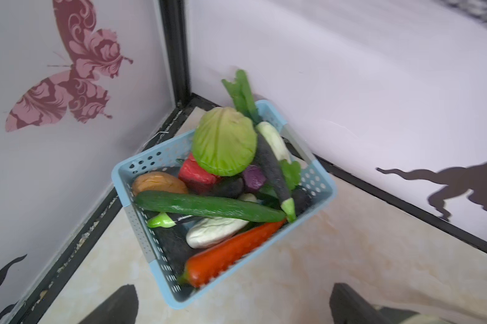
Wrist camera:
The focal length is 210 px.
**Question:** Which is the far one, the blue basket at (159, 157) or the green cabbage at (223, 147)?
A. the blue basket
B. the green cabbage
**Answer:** A.

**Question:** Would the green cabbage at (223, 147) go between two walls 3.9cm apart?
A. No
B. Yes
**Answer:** A.

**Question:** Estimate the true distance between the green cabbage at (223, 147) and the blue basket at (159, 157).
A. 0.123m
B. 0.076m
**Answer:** A.

